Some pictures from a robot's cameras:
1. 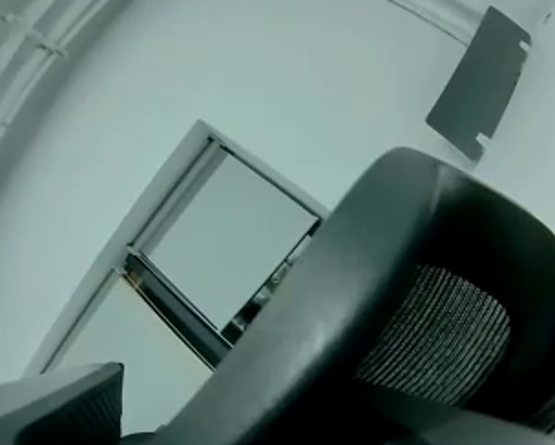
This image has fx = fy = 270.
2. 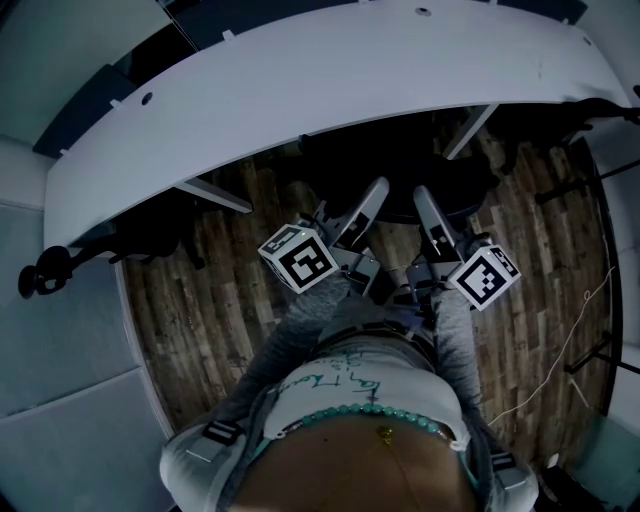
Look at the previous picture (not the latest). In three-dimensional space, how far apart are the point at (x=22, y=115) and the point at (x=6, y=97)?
roughly 0.36 metres
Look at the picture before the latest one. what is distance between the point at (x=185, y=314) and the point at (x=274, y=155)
roughly 0.87 metres
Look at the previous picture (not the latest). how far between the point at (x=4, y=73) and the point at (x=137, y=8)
roughly 0.92 metres
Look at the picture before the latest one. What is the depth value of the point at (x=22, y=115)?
roughly 1.31 metres
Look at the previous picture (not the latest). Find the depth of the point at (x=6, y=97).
roughly 1.01 metres
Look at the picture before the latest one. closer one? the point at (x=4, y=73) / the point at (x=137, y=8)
the point at (x=4, y=73)
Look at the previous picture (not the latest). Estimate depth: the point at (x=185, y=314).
roughly 1.26 metres
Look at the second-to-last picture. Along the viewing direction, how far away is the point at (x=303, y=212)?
roughly 1.31 metres
